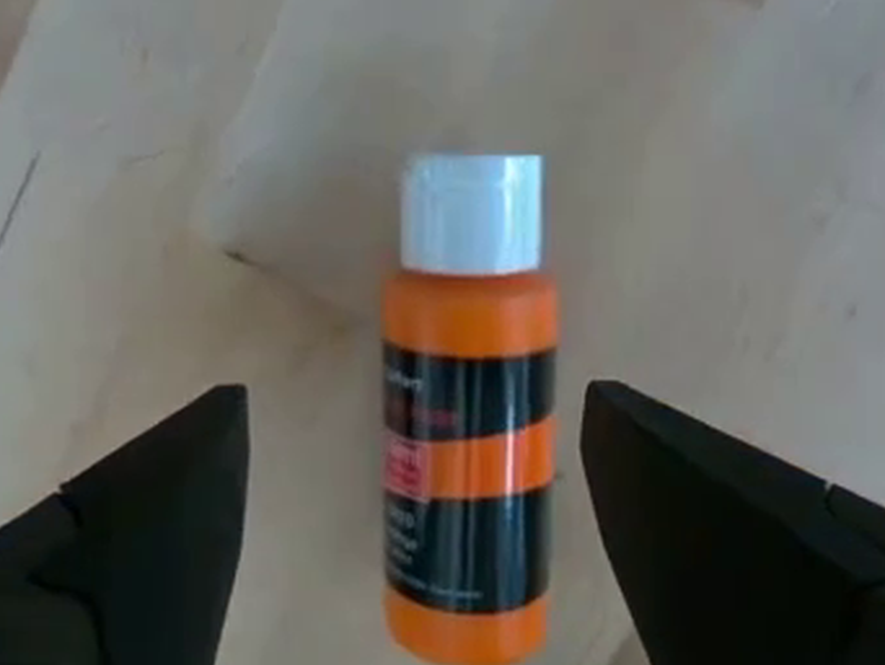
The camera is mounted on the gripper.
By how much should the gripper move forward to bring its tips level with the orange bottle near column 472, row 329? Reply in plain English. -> Along the tool axis, the orange bottle near column 472, row 329 sits beyond the tool tip by 1.6 in.
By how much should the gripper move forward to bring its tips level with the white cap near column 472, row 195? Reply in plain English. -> Along the tool axis, the white cap near column 472, row 195 sits beyond the tool tip by 1.9 in.
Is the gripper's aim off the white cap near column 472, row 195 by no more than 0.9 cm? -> no
